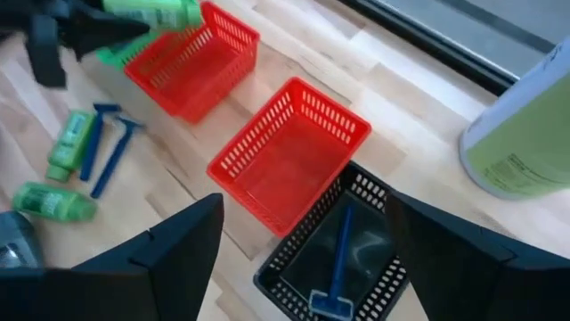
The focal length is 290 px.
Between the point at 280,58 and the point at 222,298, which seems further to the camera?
the point at 280,58

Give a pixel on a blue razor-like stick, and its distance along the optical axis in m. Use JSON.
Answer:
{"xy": [337, 267], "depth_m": 0.303}

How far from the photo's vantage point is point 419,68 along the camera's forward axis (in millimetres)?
395

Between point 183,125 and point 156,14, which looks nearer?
point 156,14

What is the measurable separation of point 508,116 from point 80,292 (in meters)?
0.321

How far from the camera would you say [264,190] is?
13.89 inches

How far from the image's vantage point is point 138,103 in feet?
1.378

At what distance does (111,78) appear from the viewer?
1.454ft

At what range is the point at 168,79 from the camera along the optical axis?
1.395 ft

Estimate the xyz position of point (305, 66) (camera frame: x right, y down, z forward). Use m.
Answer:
(0.032, -0.132, 0.414)

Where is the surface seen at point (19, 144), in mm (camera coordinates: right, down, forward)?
(-383, -22, 416)

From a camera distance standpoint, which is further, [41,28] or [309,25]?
[309,25]

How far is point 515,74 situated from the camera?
14.27 inches

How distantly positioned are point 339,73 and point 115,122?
32.6 cm

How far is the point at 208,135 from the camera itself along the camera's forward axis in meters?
0.390

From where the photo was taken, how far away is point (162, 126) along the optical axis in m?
0.403

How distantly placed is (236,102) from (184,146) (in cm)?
9.2

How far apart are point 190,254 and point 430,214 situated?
0.223 feet
